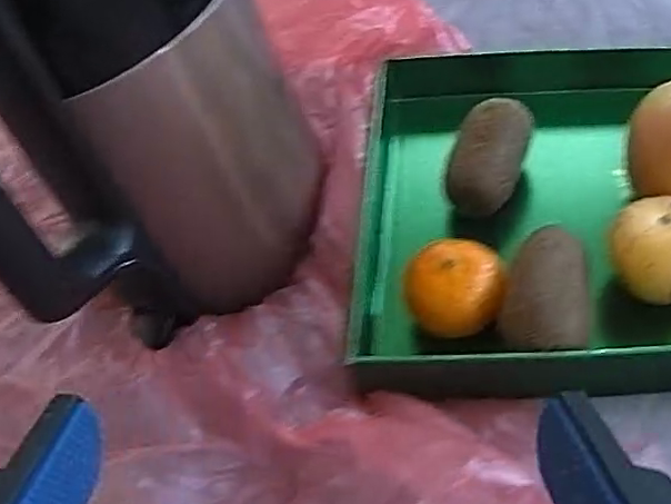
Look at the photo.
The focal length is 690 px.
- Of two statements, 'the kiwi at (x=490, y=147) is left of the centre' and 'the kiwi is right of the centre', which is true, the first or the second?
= the second
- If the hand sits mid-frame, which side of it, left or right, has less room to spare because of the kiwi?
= right
